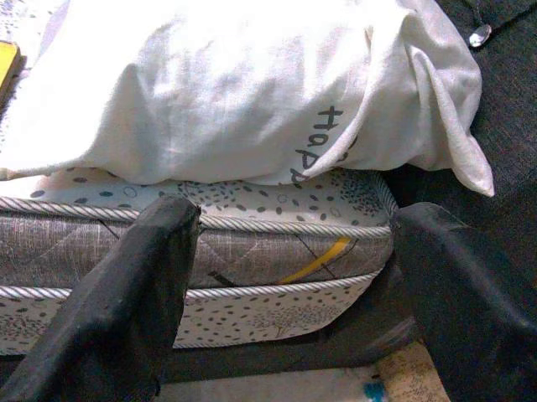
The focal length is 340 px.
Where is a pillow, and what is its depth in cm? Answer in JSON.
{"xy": [252, 92], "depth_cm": 22.9}
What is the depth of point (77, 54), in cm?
22.5
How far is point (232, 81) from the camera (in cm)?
22.5
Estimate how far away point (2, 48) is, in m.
0.323
